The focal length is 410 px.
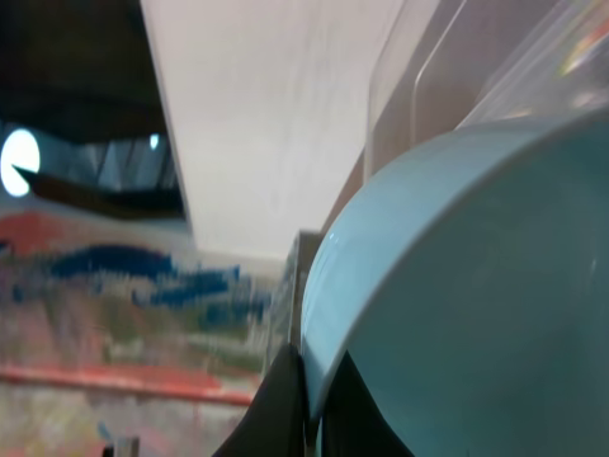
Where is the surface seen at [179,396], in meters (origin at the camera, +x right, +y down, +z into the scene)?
(-0.348, 0.468, 1.145)

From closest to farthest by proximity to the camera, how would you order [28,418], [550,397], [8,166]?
1. [550,397]
2. [28,418]
3. [8,166]

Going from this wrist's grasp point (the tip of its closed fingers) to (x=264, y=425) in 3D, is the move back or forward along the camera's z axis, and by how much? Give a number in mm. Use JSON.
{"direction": "back", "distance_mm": 35}

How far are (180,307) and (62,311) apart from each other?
0.33m

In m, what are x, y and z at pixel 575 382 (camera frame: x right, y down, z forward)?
(0.093, 0.053, 0.140)

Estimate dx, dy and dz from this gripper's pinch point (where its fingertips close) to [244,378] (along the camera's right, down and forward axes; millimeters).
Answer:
(-174, 400, 1094)

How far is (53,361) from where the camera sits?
1126 millimetres

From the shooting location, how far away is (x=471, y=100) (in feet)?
1.05

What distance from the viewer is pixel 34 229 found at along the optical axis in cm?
124.5

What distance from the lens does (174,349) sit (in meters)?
1.19

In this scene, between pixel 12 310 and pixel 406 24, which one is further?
pixel 12 310

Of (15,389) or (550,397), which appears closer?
(550,397)

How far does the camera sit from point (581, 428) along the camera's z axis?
0.446ft

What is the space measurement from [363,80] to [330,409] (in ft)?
1.96

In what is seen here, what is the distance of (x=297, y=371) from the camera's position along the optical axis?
0.08m

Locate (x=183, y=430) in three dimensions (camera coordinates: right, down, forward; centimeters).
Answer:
(-32.9, 54.9, 111.4)

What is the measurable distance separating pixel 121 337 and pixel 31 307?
10.59 inches

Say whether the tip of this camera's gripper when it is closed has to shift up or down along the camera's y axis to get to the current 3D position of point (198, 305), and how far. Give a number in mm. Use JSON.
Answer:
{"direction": "down", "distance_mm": 198}

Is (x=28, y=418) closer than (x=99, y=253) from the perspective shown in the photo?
Yes

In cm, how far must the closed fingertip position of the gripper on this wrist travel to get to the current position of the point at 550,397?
10.1

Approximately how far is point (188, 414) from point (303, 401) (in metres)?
1.21

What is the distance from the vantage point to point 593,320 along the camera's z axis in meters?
0.14

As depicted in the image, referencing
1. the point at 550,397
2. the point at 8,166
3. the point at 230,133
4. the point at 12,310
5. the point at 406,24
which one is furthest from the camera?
the point at 8,166

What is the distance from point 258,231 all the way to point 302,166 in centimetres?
37.2

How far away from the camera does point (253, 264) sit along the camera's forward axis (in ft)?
4.33

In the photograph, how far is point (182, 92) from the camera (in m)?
0.67

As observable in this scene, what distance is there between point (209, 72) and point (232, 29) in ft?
0.32
